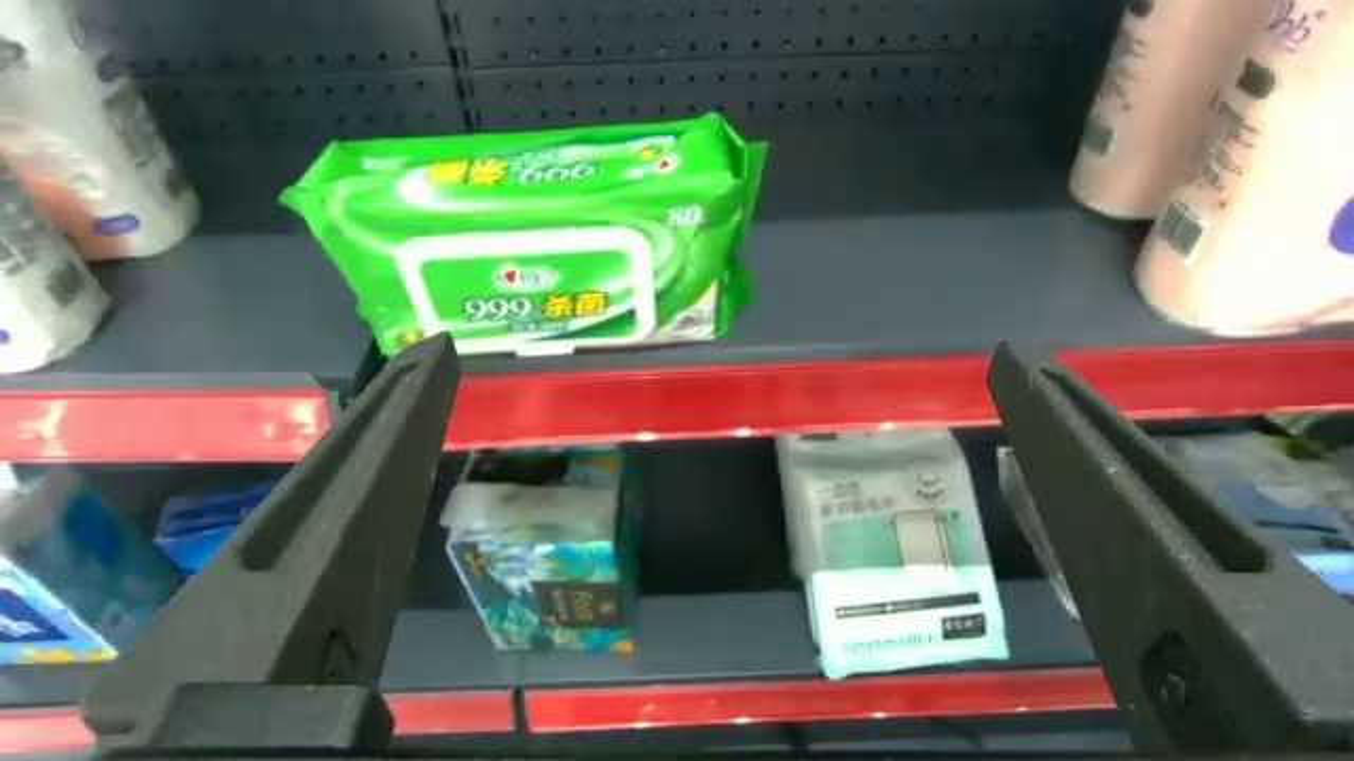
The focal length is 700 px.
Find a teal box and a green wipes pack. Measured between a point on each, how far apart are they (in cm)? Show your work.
Teal box: at (538, 516), depth ≈ 53.9 cm
Green wipes pack: at (534, 242), depth ≈ 30.8 cm
Difference across the image ≈ 17.0 cm
Depth difference = 53.9 − 30.8 = 23.1 cm
Distance = √(difference across the image² + depth difference²) = √(17.0² + 23.1²) = 28.7 cm
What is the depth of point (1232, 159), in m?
0.326
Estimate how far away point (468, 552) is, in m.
0.539
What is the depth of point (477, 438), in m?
0.371
